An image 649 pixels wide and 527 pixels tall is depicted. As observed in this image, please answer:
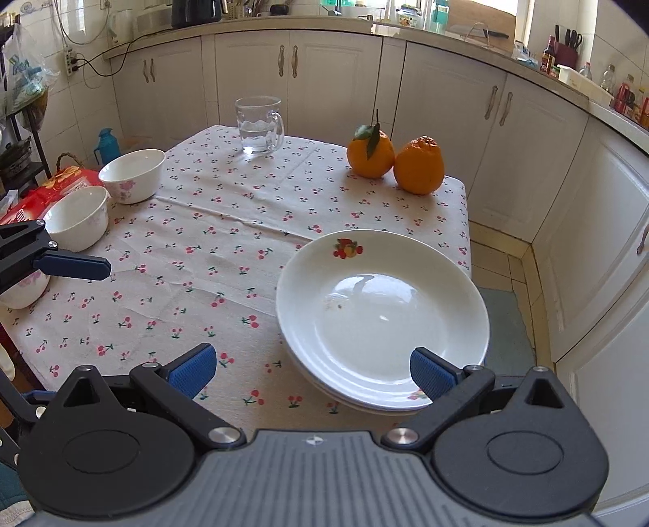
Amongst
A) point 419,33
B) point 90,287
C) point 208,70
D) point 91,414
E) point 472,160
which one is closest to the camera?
point 91,414

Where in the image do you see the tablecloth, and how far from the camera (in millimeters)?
[227, 243], 339 millimeters

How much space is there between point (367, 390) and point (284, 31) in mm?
1279

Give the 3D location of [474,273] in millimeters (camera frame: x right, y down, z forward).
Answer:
(655, -22, 1114)

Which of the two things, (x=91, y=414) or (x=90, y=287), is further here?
(x=90, y=287)

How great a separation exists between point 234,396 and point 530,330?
1135mm

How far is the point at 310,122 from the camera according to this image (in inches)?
46.19

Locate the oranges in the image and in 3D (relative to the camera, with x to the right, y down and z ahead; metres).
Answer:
[420, 166], at (0.157, -0.165, 0.405)

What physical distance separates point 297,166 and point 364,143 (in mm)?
121

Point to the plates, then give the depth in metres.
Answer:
(381, 320), 0.265 metres

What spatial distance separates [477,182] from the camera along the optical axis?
42.03 inches

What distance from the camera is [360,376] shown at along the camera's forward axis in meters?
0.224

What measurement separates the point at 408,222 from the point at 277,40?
3.547 feet

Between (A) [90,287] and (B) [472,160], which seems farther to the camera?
(B) [472,160]

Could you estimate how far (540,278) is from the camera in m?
0.973

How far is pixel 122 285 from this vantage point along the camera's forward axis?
28.6 centimetres

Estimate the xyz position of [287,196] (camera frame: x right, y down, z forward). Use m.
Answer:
(-0.038, -0.115, 0.413)

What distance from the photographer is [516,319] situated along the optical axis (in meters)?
0.958

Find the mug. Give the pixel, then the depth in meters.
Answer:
(260,126), 0.461 meters

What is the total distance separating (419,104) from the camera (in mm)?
954

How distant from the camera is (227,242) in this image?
1.123ft
